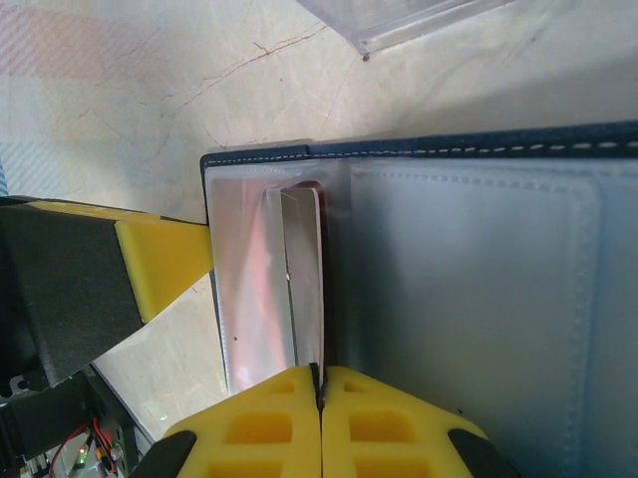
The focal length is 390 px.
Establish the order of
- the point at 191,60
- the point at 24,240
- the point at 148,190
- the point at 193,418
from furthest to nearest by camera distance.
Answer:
the point at 148,190 → the point at 191,60 → the point at 24,240 → the point at 193,418

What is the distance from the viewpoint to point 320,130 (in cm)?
11.1

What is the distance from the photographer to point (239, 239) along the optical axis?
14.1 centimetres

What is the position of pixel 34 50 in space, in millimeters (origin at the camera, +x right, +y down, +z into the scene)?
(-209, -142, 290)

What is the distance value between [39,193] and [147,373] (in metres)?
0.240

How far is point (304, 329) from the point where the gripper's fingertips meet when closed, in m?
0.026

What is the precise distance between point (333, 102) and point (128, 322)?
3.76 inches

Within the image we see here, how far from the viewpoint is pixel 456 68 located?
81 mm

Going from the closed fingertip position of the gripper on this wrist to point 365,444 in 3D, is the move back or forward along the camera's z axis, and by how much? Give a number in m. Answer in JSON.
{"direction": "back", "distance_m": 0.034}

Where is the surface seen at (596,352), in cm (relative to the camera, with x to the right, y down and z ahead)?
(4.9, 1.9, 6.7)

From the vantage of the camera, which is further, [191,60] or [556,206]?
[191,60]

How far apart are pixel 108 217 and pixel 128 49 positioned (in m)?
0.103

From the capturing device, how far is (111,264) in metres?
0.125

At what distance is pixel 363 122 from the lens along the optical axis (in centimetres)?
10.0

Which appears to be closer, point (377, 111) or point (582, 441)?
point (582, 441)

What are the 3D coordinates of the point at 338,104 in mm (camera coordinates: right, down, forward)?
(6, -36, 104)

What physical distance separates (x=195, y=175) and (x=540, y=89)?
130mm

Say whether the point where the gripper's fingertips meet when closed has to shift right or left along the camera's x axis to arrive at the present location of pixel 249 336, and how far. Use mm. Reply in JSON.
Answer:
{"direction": "left", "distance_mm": 26}

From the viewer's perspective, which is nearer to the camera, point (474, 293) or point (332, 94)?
point (474, 293)

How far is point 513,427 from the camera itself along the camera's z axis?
3.24 inches

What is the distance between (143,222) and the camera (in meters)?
0.130

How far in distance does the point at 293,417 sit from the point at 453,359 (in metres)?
0.042

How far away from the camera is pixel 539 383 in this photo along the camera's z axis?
76 mm

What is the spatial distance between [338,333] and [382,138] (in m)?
0.057

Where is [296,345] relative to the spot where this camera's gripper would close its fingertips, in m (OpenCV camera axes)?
(-0.007, -0.002, 0.030)

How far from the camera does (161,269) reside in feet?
0.441

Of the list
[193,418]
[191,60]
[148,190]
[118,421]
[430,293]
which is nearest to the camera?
[193,418]
